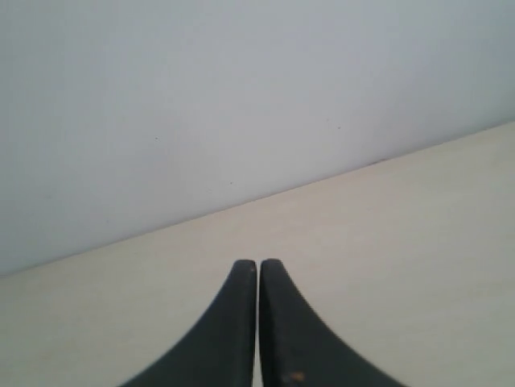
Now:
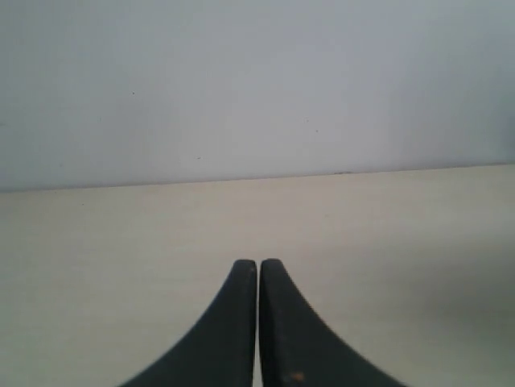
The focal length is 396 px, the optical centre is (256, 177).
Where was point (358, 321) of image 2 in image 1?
[423, 311]
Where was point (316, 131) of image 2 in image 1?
[339, 128]
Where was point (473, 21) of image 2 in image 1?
out of view
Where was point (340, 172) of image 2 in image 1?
[375, 163]
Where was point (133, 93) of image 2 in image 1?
[156, 138]
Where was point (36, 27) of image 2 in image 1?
[57, 102]
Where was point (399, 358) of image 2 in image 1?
[474, 341]
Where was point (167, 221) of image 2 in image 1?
[215, 251]
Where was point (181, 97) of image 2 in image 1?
[201, 130]
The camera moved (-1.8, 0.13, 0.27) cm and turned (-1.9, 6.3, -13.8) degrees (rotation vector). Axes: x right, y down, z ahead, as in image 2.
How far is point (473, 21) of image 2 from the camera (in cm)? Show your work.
Match in image 1: out of view, so can't triangulate
Estimated depth: about 56.6 cm
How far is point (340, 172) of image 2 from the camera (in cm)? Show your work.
Match in image 1: (375, 163)
Lens distortion: small
Corrected for the turn = (375, 163) rotated by (1.9, -6.3, 13.8) degrees = (331, 173)
Parallax in x = 331 - 340 = -9 px, too small to triangulate
Estimated depth: about 70.3 cm
